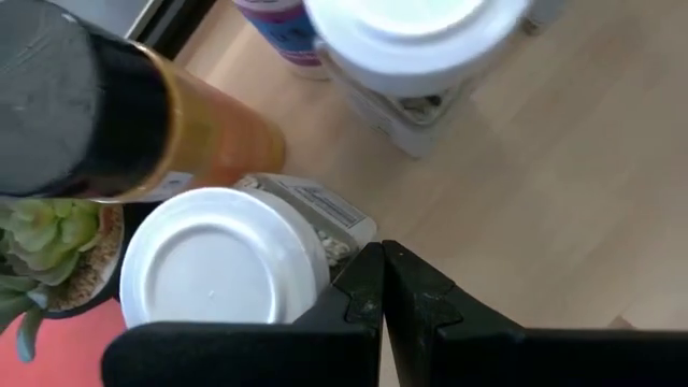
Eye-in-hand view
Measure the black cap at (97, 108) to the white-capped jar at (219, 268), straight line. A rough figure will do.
43mm
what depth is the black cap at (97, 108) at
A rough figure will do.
73mm
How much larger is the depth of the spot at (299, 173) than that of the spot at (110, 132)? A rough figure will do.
101mm
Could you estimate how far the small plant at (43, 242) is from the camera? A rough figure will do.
163mm
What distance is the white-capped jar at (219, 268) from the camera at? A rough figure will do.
73mm
